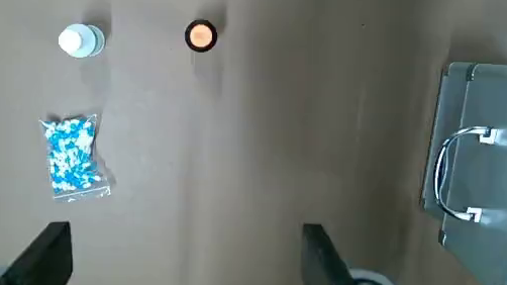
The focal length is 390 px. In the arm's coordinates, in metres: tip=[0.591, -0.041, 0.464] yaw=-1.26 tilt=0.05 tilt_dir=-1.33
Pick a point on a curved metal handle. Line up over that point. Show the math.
Curved metal handle: at (485, 132)
Spot straight below the gripper: (194, 96)
Error right in the image ~ 0.326 m
Error up in the image ~ -0.021 m
Image right, in the arm's axes = (cos(yaw), sin(yaw)) = (cos(-1.26), sin(-1.26)) = (0.306, -0.952)
Image up, in the arm's axes = (-sin(yaw), cos(yaw)) = (0.952, 0.306)
Move = error right * image right + error up * image up = 0.326 * (0.306, -0.952) + (-0.021) * (0.952, 0.306) = (0.080, -0.317) m
Target = tip + move = (0.591, -0.041) + (0.080, -0.317) = (0.671, -0.358) m
Distance to move = sqrt(0.080**2 + (-0.317)**2) = 0.327 m
Lined up before the move (within 0.02 m)? 0.327 >= 0.02, so no
